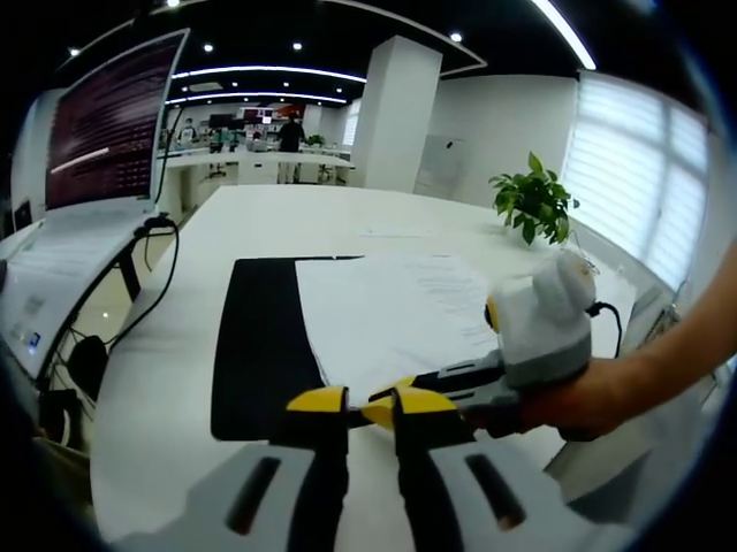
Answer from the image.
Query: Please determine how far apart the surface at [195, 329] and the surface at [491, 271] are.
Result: 59.5 centimeters or so.
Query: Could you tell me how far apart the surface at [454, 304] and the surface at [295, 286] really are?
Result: About 24.9 centimeters, straight-line.
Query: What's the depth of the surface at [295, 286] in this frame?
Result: It's about 35.3 centimeters away.
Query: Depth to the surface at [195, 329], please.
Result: 23.6 centimeters.
